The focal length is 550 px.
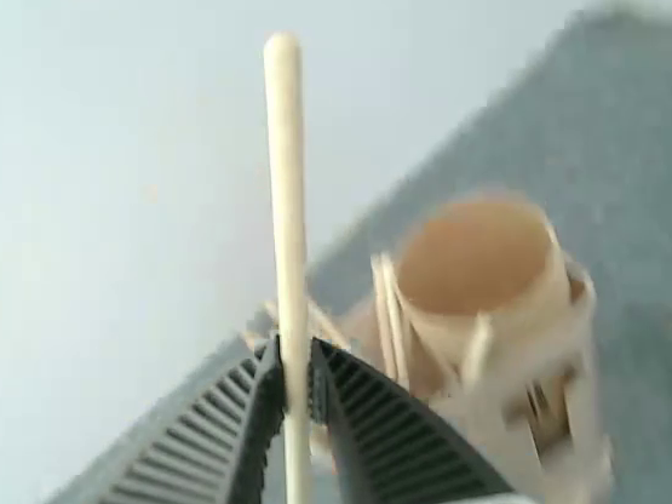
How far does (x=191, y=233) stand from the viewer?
1.558 ft

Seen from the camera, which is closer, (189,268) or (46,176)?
(46,176)

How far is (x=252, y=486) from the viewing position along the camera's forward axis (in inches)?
3.65

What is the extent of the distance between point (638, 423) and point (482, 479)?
12.98 inches

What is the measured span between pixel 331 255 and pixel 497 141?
0.696 feet

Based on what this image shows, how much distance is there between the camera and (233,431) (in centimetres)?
9.3

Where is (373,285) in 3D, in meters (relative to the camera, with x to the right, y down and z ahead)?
(0.035, 0.031, 0.509)

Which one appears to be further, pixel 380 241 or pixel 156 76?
pixel 380 241

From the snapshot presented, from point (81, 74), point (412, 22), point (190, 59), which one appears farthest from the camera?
point (412, 22)

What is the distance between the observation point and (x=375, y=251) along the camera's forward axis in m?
0.537

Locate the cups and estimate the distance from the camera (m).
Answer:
(475, 255), 0.287 m

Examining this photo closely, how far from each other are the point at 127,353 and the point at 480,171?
14.97 inches

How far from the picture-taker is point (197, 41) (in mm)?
415

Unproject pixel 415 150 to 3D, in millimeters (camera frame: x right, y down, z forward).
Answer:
(88, -111, 606)

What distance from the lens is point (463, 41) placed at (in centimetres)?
58.7

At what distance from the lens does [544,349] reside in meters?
0.237

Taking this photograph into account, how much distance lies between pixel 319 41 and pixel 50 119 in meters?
0.228

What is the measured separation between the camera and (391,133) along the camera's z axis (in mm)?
574
